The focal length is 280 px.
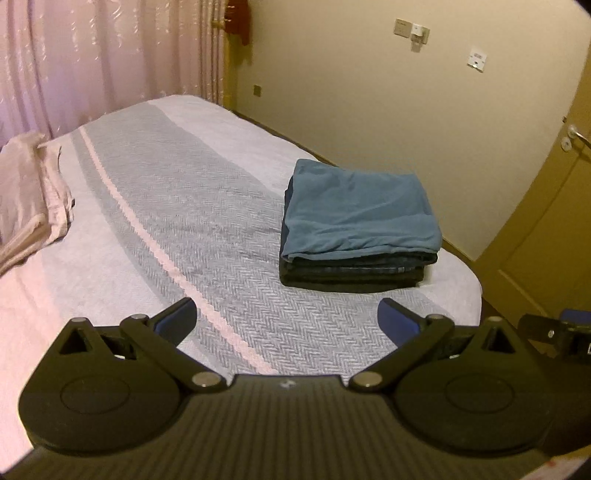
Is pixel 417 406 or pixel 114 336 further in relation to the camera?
pixel 114 336

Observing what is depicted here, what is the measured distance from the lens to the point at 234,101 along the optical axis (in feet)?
7.02

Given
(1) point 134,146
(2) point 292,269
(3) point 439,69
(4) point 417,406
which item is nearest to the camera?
(4) point 417,406

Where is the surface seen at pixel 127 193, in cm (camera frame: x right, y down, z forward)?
(-45.4, -11.4, 64.8)

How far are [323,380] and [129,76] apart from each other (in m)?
2.05

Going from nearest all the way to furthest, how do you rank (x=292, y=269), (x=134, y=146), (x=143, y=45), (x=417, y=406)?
(x=417, y=406) → (x=292, y=269) → (x=134, y=146) → (x=143, y=45)

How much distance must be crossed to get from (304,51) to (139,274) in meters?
1.63

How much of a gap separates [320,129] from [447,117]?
854mm

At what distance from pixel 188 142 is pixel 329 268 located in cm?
61.3

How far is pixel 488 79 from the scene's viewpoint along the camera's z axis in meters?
0.87

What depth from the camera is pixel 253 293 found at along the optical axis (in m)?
0.51

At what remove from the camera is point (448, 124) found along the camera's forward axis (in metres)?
1.14

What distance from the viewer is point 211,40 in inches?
58.23

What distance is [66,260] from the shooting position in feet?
1.60

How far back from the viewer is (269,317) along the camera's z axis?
18.64 inches

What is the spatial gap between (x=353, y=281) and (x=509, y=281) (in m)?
1.24

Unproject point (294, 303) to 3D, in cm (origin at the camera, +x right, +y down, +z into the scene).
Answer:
(0.4, 12.9, 49.7)

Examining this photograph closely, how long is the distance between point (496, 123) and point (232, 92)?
198.3 centimetres

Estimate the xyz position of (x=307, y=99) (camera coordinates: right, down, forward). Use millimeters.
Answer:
(103, -904, 1673)

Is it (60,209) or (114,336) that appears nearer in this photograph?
(114,336)

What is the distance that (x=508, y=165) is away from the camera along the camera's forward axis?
39.58 inches

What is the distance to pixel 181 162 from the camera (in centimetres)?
73.2
